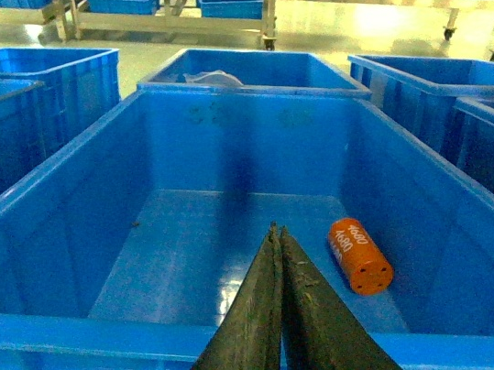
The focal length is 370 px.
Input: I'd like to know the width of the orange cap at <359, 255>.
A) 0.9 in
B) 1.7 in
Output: B
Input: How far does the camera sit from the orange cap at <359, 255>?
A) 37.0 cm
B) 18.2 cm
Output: A
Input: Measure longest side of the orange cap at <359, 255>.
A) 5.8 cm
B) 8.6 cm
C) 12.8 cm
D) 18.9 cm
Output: B
